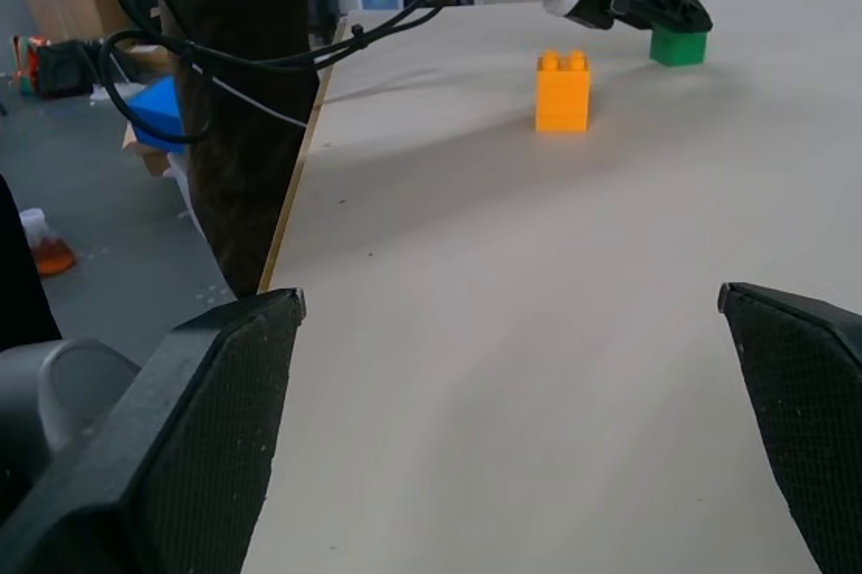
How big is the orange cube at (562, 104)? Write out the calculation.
True span ~ 4.3 cm
Opposite edges: (561, 133), (564, 58)
Apparent span = sqrt((564 - 561)**2 + (133 - 58)**2) = 75 px
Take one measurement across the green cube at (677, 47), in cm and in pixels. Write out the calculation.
True span ~ 4.0 cm
Opposite edges: (652, 45), (704, 51)
Apparent span = sqrt((704 - 652)**2 + (51 - 45)**2) = 52 px
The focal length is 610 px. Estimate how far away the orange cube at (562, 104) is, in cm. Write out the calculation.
Distance = focal length * true span / apparent span = 610 * 4.3 / 75 = 35.0 cm
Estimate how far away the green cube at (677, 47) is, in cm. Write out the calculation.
Distance = focal length * true span / apparent span = 610 * 4.0 / 52 = 46.9 cm
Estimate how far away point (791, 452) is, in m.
0.081
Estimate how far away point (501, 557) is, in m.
0.152
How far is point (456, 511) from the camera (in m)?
0.163
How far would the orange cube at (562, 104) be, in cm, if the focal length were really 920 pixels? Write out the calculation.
Distance = focal length * true span / apparent span = 920 * 4.3 / 75 = 52.7 cm
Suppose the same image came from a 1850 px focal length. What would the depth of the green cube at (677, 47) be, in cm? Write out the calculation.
Distance = focal length * true span / apparent span = 1850 * 4.0 / 52 = 142.3 cm
